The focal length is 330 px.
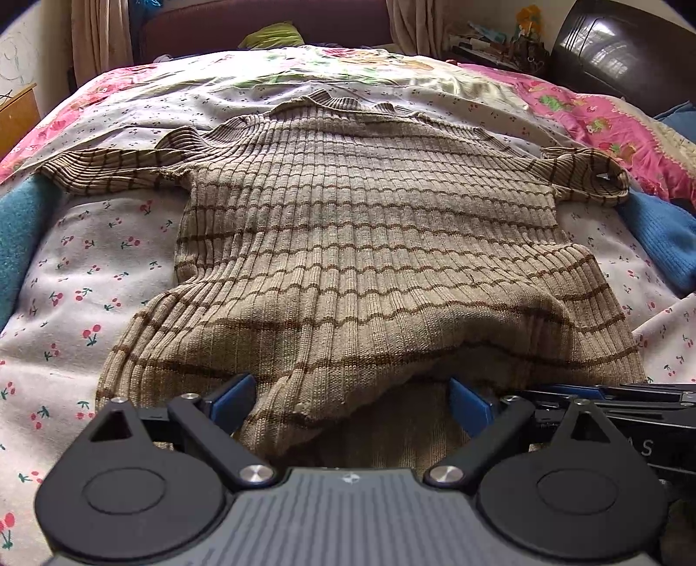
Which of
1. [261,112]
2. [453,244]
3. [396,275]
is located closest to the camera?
[396,275]

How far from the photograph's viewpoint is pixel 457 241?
0.25 m

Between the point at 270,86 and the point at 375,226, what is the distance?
1.449 ft

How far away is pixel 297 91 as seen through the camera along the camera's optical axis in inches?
18.66

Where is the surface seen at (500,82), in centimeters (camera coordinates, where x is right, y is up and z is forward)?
(43.7, 63.9, 70.7)

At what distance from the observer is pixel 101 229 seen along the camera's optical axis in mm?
232

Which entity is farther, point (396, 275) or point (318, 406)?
point (396, 275)

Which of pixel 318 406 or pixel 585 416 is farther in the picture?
pixel 318 406

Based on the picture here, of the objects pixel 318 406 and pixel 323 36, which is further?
pixel 323 36

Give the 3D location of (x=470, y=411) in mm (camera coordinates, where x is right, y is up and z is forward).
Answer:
(46, -41, 113)

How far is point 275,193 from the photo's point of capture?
0.27 m

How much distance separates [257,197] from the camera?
26.0 centimetres

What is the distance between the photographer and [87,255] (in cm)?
21.8

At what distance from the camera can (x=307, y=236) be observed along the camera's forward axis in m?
0.24

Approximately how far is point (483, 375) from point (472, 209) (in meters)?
0.17

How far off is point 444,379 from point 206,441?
0.384ft

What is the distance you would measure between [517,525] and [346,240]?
0.693ft

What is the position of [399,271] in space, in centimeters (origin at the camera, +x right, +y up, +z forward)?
(3.1, 2.0, 20.8)

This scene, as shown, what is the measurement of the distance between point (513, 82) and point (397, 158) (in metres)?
0.78

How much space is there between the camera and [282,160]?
311 mm

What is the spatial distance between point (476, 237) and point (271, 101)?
425 millimetres

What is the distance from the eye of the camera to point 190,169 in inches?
10.38

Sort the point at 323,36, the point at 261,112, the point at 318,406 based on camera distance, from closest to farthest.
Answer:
the point at 318,406
the point at 261,112
the point at 323,36
